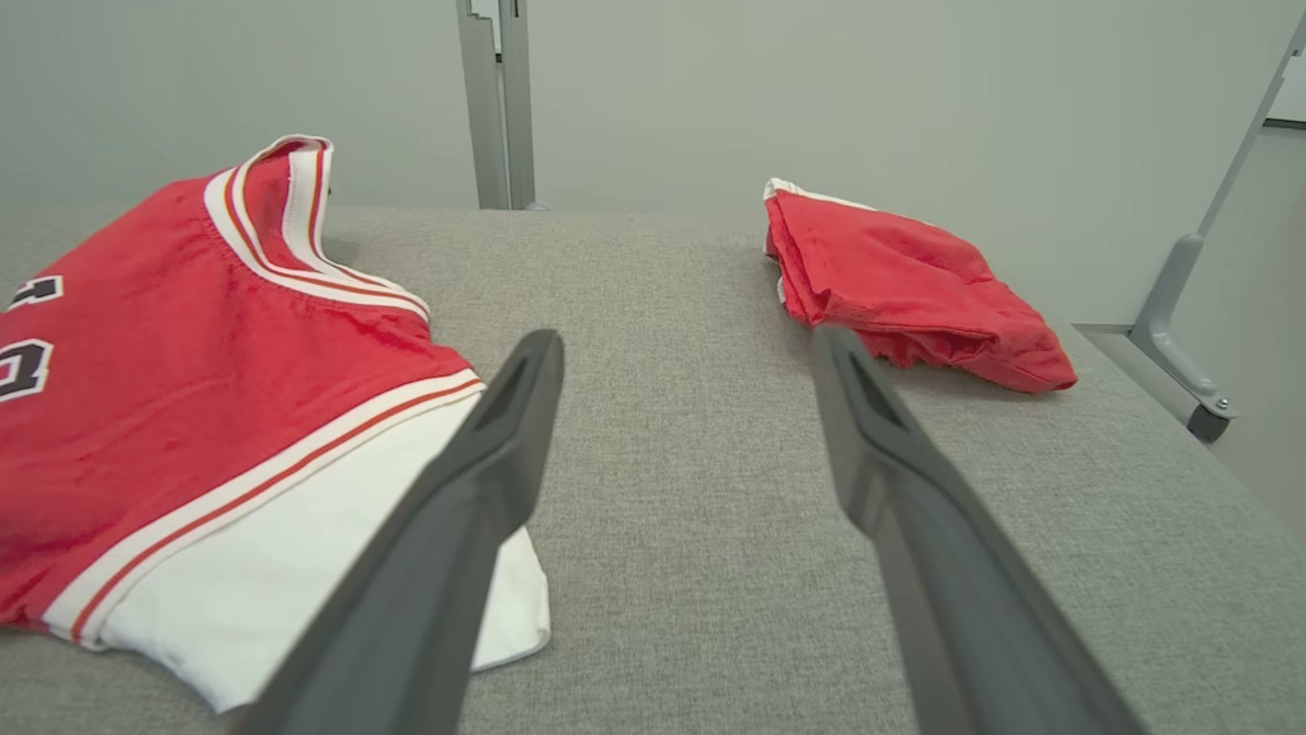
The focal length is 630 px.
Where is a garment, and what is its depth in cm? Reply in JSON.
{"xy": [887, 277], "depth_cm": 32.6}
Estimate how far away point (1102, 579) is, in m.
0.236
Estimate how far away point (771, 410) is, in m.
0.296
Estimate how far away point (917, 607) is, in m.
0.068
